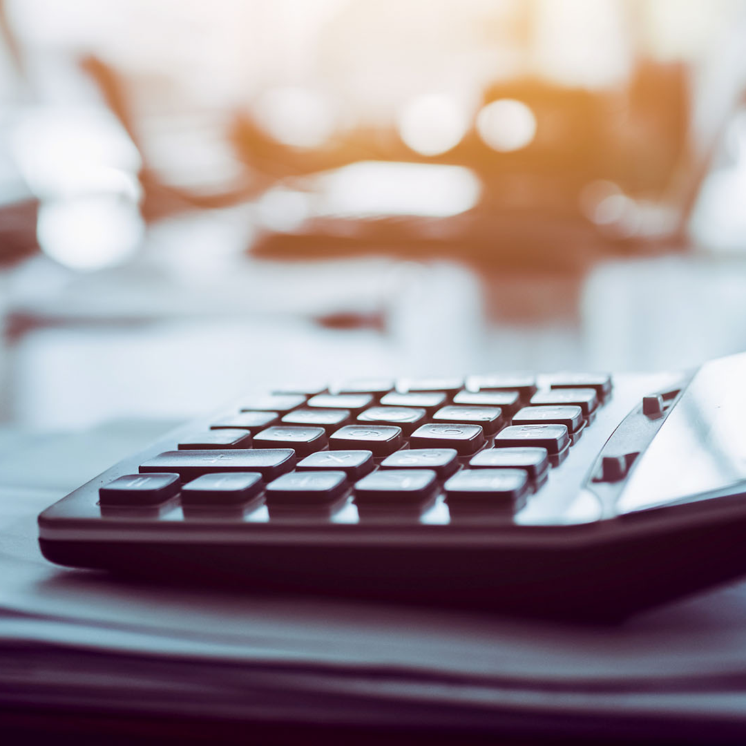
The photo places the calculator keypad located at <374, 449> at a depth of 13.0 inches.
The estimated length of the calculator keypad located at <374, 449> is 3.7 inches.
